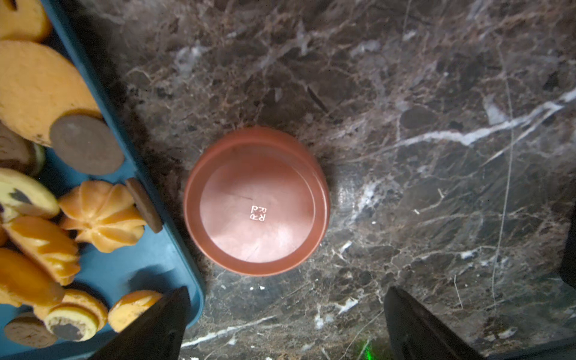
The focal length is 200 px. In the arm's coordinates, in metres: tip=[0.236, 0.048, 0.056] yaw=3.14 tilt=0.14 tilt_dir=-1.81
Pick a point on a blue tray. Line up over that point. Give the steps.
Blue tray: at (153, 265)
Where the gripper would land: (285, 259)
Error right in the image: about -0.089 m
Error up in the image: about -0.015 m
Image right, in the arm's axes = (cos(yaw), sin(yaw)) = (cos(3.14), sin(3.14)) = (-1.000, 0.002)
Image up, in the arm's axes = (-sin(yaw), cos(yaw)) = (-0.002, -1.000)
Move = error right * image right + error up * image up = -0.089 * (-1.000, 0.002) + (-0.015) * (-0.002, -1.000) = (0.089, 0.015) m
Goal = tip + move = (0.236, 0.048) + (0.089, 0.015) = (0.325, 0.063) m
Distance to move = sqrt(0.089^2 + 0.015^2) = 0.090 m
Already lined up (within 0.02 m)? 0.090 >= 0.02, so no
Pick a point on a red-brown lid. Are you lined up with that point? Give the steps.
Red-brown lid: at (256, 201)
Where the gripper would land: (285, 259)
Error right in the image: about -0.015 m
Error up in the image: about 0.036 m
Image right, in the arm's axes = (cos(yaw), sin(yaw)) = (cos(3.14), sin(3.14)) = (-1.000, 0.002)
Image up, in the arm's axes = (-sin(yaw), cos(yaw)) = (-0.002, -1.000)
Move = error right * image right + error up * image up = -0.015 * (-1.000, 0.002) + 0.036 * (-0.002, -1.000) = (0.015, -0.036) m
Goal = tip + move = (0.236, 0.048) + (0.015, -0.036) = (0.251, 0.012) m
Distance to move = sqrt(0.015^2 + (-0.036)^2) = 0.039 m
Lined up (within 0.02 m)? 0.039 >= 0.02, so no
